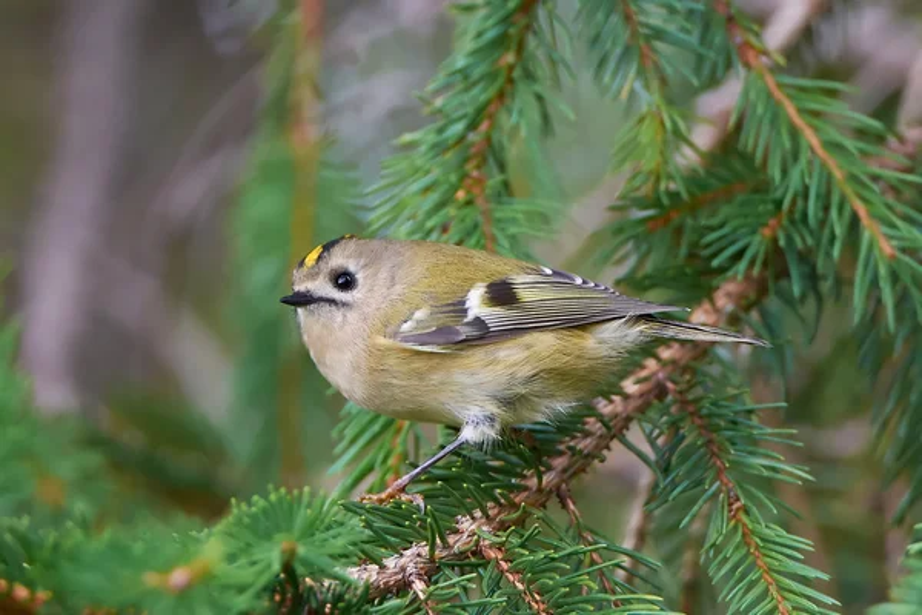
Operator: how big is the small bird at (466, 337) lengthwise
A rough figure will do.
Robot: 3 in.
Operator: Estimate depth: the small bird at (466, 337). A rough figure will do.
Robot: 10 in.
